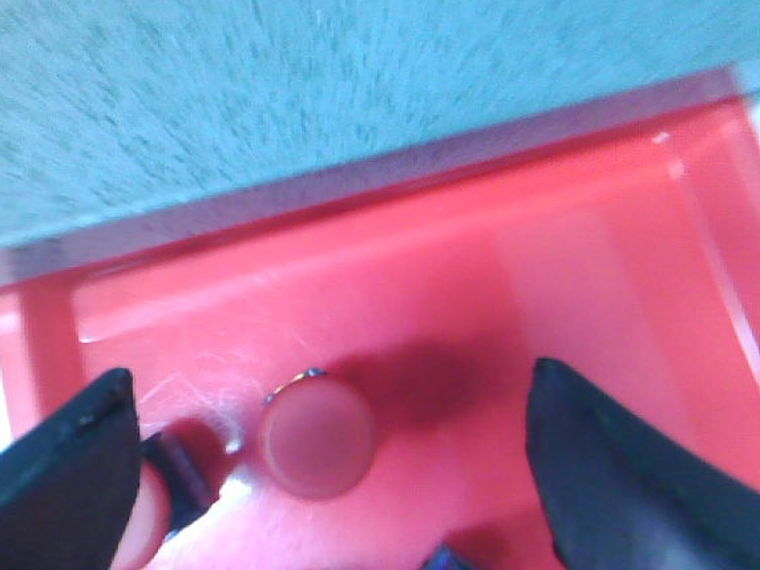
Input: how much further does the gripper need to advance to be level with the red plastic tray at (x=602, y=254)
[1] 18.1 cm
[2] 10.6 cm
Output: [1] 18.1 cm
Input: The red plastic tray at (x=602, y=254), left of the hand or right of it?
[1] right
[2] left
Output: [1] right
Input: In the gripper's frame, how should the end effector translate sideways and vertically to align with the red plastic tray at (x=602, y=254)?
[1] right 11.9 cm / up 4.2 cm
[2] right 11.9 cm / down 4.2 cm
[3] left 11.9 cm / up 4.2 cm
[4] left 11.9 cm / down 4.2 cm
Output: [2] right 11.9 cm / down 4.2 cm
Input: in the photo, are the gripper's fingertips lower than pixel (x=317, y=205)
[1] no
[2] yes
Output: [2] yes
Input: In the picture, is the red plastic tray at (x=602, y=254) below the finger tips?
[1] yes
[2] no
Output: [2] no
